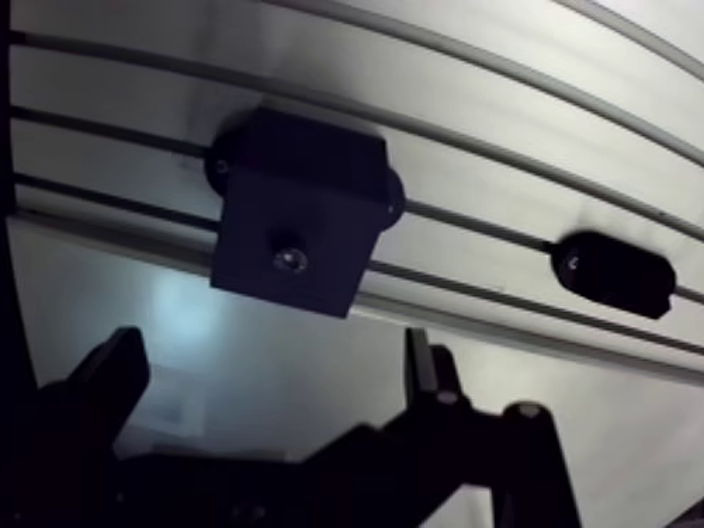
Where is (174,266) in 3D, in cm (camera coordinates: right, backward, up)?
(-11.6, -34.1, -0.1)

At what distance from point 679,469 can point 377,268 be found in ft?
1.480

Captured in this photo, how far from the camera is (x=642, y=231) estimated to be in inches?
12.87

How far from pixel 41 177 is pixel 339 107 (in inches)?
8.01

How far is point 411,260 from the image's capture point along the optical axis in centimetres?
34.8

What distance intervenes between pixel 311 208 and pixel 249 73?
0.095 metres

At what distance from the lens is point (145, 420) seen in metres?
0.449

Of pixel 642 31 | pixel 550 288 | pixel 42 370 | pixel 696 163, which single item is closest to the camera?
pixel 642 31

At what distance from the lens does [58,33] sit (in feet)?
0.830

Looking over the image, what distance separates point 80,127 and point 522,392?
37.6 cm

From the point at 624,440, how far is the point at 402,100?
396 mm

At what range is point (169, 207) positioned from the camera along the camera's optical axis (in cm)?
32.7

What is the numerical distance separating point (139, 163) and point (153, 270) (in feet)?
0.243

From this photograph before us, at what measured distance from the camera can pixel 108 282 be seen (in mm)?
351

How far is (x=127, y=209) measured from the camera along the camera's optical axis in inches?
13.00

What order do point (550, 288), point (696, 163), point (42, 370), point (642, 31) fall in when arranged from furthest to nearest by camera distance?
1. point (42, 370)
2. point (550, 288)
3. point (696, 163)
4. point (642, 31)

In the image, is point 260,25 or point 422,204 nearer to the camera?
point 260,25

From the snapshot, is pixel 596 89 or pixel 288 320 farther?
pixel 288 320

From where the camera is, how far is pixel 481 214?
0.324 metres

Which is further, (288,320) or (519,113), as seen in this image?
(288,320)

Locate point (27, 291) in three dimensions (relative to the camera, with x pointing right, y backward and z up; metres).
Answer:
(-0.248, -0.357, -0.019)

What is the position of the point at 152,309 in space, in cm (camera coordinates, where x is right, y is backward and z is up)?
(-14.2, -36.5, -3.2)

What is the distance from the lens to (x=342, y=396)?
1.377 feet
